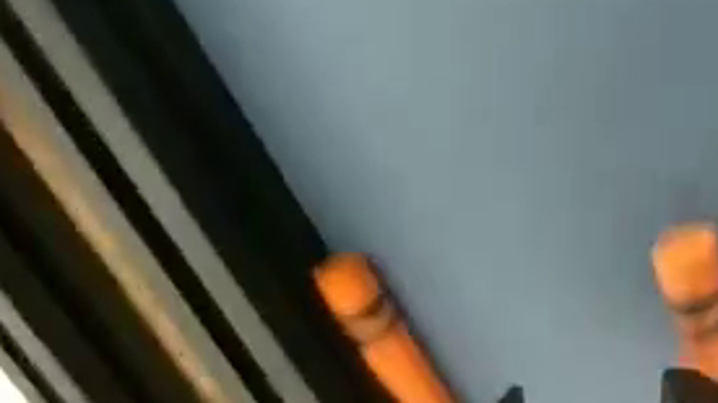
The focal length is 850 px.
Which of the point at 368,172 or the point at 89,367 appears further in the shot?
the point at 89,367

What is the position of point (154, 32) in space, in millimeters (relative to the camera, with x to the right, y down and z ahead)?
(-28, -23, 127)

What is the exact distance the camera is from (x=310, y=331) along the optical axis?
0.438ft

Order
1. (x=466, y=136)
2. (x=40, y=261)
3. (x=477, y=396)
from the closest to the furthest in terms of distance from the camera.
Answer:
(x=466, y=136) → (x=477, y=396) → (x=40, y=261)

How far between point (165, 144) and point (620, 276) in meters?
0.066

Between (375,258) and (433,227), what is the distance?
13 millimetres

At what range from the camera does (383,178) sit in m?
0.126

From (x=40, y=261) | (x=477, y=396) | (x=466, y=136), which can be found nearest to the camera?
(x=466, y=136)

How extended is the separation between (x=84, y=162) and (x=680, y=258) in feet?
0.282

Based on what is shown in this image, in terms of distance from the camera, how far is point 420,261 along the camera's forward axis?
0.129m

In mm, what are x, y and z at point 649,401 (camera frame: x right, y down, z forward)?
(43, 30, 119)

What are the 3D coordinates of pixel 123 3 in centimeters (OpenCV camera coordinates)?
(-3.2, -2.7, 12.5)

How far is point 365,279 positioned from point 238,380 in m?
0.028

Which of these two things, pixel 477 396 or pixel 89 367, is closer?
pixel 477 396

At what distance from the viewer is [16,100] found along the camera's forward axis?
133 mm

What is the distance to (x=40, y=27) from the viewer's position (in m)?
0.122

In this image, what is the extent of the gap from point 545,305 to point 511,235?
12 mm

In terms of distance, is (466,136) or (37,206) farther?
(37,206)

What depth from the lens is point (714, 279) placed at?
0.102 meters

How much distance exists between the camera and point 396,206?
0.127 metres

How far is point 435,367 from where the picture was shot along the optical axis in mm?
138

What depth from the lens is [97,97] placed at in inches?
4.86

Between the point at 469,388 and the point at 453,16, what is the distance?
0.062 metres
